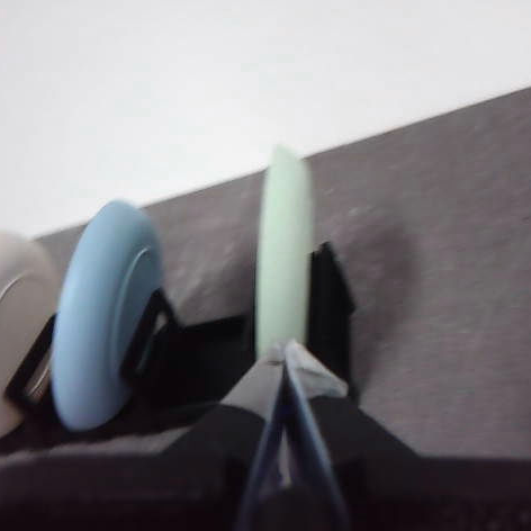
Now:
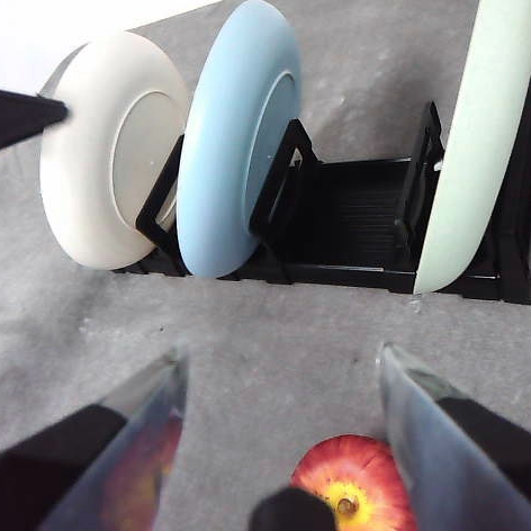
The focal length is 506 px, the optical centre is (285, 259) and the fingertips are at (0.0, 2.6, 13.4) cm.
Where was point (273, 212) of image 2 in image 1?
[142, 365]
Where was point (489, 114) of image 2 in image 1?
[284, 244]
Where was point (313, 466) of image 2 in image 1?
out of view
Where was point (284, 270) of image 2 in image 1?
[154, 419]
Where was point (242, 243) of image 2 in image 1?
[114, 393]
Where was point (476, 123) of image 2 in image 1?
[276, 249]
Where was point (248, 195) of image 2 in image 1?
[117, 348]
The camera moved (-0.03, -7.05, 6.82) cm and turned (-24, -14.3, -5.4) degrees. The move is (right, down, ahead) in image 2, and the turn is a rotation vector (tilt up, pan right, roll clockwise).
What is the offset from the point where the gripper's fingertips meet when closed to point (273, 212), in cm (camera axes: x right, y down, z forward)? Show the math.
Same point in image 1: (142, 365)
Lens distortion: small
With the camera's turn undone = (142, 365) rotated by (24, 14.3, 5.4) degrees = (274, 141)
Parallax in y = 141 − 212 = -71 px
Pixels from centre = 141 − 259 = -118 px
Depth = (focal length × move down − pixels from centre × move ahead) / parallax = (506 × (-7.05) − (-118) × 6.82) / (-71) = (-3567.3 − (-804.76)) / (-71) = -2762.54 / (-71) = 38.9 cm
Right of the camera = (x − centre x) × depth / focal length = (273 − 285) × 38.9 / 506 = -0.9 cm
Down from the camera = (y − centre y) × depth / focal length = (212 − 259) × 38.9 / 506 = -3.6 cm
From the fingertips = (right, down, depth) − fingertips = (-0.9, -3.6, 38.9) − (0.0, 2.6, 13.4) = (-0.9, -6.2, 25.5) cm
If I closed now, would that point be between the fingertips? no
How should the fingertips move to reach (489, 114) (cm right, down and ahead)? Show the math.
Same point in image 1: (284, 244)
Lens distortion: small
With the camera's turn undone = (284, 244) rotated by (24, 14.3, 5.4) degrees = (435, 17)
Parallax in y = 17 − 114 = -97 px
Pixels from centre = 17 − 259 = -242 px
Depth = (focal length × move down − pixels from centre × move ahead) / parallax = (506 × (-7.05) − (-242) × 6.82) / (-97) = (-3567.3 − (-1650.44)) / (-97) = -1916.86 / (-97) = 19.8 cm
Right of the camera = (x − centre x) × depth / focal length = (489 − 285) × 19.8 / 506 = 8.0 cm
Down from the camera = (y − centre y) × depth / focal length = (114 − 259) × 19.8 / 506 = -5.7 cm
From the fingertips = (right, down, depth) − fingertips = (8.0, -5.7, 19.8) − (0.0, 2.6, 13.4) = (8.0, -8.3, 6.4) cm
If I closed now, would that point be between the fingertips? no
